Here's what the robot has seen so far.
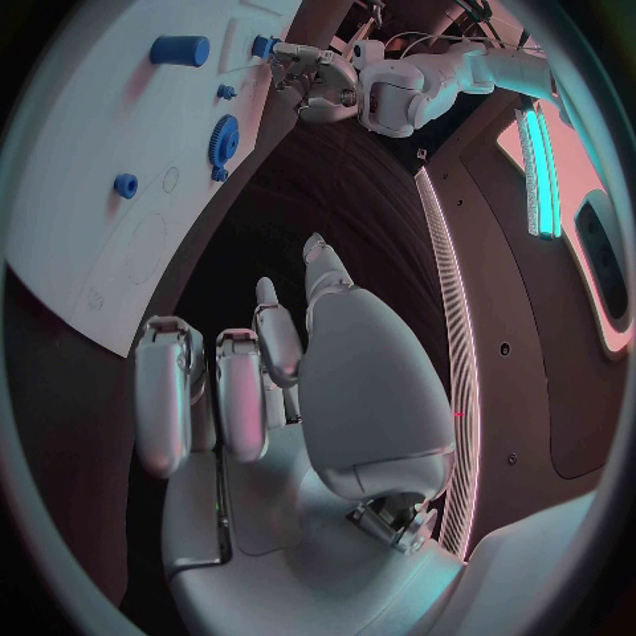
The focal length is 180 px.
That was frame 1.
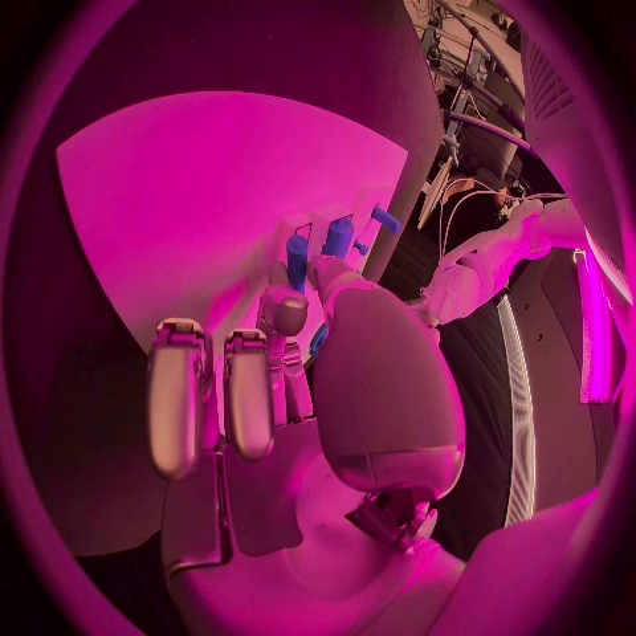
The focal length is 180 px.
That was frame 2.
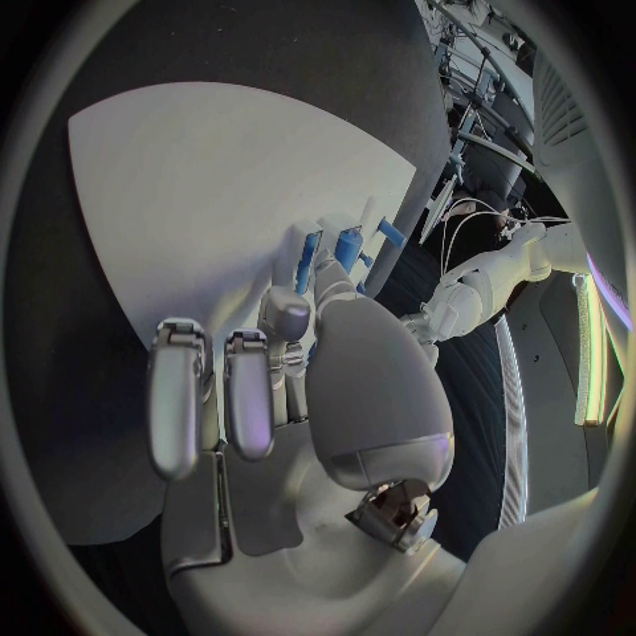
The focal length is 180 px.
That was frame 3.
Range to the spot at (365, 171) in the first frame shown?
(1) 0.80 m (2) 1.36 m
(2)
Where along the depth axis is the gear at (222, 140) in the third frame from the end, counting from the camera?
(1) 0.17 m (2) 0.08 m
(1)
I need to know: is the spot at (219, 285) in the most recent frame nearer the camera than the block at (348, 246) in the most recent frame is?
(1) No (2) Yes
(2)
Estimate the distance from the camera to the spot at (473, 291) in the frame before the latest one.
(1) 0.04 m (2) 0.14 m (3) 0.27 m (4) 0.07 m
(3)
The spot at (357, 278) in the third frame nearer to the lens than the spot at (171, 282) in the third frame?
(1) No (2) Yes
(1)
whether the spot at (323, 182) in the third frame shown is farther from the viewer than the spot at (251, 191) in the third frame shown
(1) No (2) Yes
(2)
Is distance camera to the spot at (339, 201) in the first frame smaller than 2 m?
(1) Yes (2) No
(1)
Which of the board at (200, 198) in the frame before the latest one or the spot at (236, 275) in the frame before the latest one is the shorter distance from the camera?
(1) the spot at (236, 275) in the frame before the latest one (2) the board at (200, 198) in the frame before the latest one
(2)
